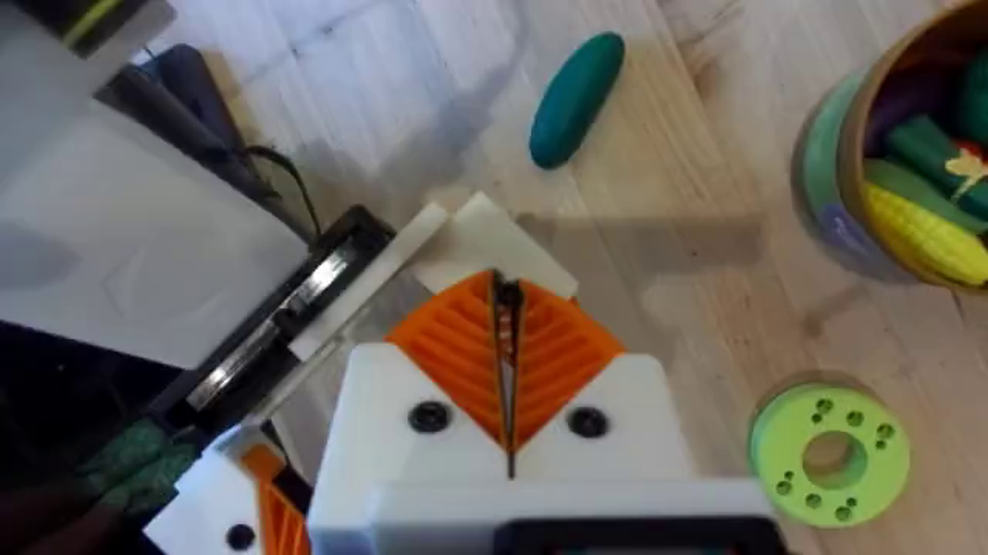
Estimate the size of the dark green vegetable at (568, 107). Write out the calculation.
True size ~ 8.8 cm
Edges: (538, 164), (610, 32)
Size in the image = sqrt((610 - 538)**2 + (164 - 32)**2) = 150 px
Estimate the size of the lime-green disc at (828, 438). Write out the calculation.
True size ~ 8.8 cm
Edges: (828, 386), (828, 526)
Size in the image = 526 - 386 = 140 px
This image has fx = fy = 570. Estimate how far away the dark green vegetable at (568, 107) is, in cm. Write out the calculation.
Depth = focal length * true size / size in the image = 570 * 8.8 / 150 = 33.4 cm
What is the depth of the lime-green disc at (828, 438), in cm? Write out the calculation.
Depth = focal length * true size / size in the image = 570 * 8.8 / 140 = 35.8 cm
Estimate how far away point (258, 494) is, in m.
0.207
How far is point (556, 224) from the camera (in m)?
0.371
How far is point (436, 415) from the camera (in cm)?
13.6
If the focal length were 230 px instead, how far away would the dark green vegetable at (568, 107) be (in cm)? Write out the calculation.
Depth = focal length * true size / size in the image = 230 * 8.8 / 150 = 13.5 cm
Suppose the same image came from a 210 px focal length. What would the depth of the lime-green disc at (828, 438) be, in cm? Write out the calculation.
Depth = focal length * true size / size in the image = 210 * 8.8 / 140 = 13.2 cm
